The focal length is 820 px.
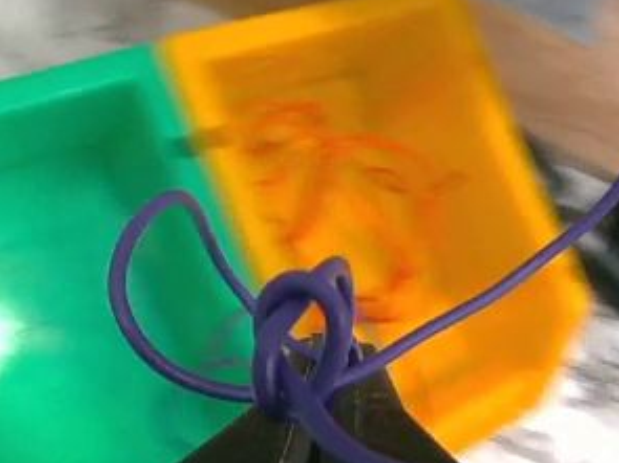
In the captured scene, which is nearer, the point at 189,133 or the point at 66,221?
the point at 189,133

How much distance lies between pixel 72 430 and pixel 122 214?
0.08m

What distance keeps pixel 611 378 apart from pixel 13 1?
0.32 m

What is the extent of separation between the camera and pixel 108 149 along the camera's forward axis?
307mm

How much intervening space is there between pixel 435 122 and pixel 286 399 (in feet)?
0.79

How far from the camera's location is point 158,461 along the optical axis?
310 millimetres

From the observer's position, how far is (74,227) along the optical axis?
315 mm

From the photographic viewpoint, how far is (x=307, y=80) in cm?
34.7

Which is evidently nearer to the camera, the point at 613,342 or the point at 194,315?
the point at 194,315

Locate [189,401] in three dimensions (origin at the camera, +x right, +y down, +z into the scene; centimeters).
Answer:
(-4.6, 6.6, 31.9)

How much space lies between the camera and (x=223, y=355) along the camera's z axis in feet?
1.00

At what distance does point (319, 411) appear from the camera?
0.10 m

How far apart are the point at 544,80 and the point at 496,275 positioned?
125 millimetres

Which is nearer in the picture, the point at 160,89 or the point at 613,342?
the point at 160,89

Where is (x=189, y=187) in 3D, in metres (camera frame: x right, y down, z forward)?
(-0.036, -0.013, 0.256)

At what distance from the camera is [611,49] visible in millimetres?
427

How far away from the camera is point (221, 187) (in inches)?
10.20

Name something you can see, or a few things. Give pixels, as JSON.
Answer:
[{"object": "knotted purple wire", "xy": [294, 313]}]
